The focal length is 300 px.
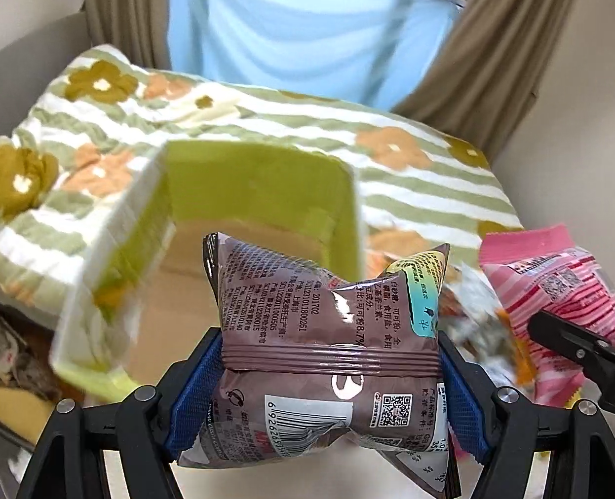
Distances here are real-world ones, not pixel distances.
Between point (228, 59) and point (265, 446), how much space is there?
1.488 meters

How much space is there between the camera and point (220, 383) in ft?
0.303

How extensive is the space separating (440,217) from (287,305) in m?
0.938

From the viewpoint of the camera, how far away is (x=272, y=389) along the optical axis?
0.282 ft

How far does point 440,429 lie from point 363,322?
0.152 ft

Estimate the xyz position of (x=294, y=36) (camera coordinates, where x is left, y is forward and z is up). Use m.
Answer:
(0.072, 1.108, 0.949)

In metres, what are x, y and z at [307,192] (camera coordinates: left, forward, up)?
(0.000, 0.427, 0.082)

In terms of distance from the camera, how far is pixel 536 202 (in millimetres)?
968

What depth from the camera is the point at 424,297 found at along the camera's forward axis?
0.102m

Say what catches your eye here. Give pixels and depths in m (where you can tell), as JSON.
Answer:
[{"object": "open green cardboard box", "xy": [259, 189], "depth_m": 0.426}, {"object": "green-striped floral blanket", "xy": [427, 169], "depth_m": 1.055}, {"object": "pink packet", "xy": [555, 288]}, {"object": "brown snack packet", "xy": [328, 342], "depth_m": 0.091}]

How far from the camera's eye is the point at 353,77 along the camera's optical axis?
1246 mm

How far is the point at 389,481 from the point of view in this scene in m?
0.259

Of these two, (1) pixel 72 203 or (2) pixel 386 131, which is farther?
(2) pixel 386 131

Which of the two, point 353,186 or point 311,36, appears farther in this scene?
point 311,36

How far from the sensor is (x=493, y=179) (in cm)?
112.6

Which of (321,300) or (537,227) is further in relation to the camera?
(537,227)

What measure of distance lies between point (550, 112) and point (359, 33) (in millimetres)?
900

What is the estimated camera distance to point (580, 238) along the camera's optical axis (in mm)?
720
